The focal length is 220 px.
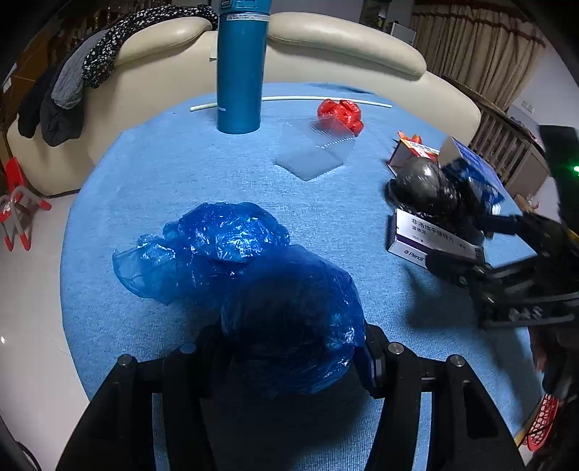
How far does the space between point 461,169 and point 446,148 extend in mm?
47

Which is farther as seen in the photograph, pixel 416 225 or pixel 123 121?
pixel 123 121

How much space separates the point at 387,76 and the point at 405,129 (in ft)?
0.914

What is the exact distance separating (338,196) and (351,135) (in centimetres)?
7.6

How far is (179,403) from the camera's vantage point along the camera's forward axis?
0.047m

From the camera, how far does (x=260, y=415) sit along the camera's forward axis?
96mm

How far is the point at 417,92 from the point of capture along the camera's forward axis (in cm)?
50.5

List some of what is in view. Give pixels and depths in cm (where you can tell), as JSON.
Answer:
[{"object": "wooden railing", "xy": [507, 145]}, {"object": "cream leather sofa", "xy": [344, 40]}, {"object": "teal flask", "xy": [241, 73], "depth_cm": 20.6}]

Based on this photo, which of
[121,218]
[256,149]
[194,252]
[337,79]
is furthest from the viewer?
[337,79]

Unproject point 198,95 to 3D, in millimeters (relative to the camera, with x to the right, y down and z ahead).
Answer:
(-286, -485, 542)

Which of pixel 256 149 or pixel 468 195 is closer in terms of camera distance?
pixel 468 195

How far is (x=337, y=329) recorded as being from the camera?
0.252ft

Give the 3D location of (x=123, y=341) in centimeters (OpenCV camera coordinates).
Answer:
(-10.7, 6.0, 10.5)

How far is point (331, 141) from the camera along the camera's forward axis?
0.650 feet

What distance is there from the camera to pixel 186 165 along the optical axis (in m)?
0.216

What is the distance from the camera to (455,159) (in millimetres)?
170

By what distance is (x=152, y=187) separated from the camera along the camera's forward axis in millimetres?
190

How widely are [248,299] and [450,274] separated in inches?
4.69
